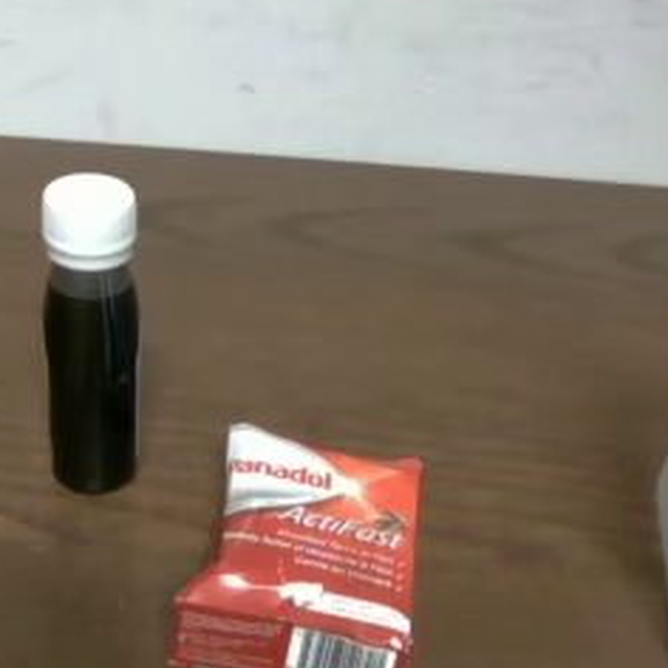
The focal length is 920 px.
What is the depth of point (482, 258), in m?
0.51
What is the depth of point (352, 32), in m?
0.54
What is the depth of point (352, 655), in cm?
26.9
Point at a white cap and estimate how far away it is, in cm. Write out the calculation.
Pixel: (89, 202)
Endpoints: (89, 174), (89, 270)
Span in pixels = 270 - 174 = 96 px
Actual span ≈ 3.1 cm
Distance from the camera = focal length × actual span / span in pixels = 920 × 3.1 / 96 = 29.7 cm
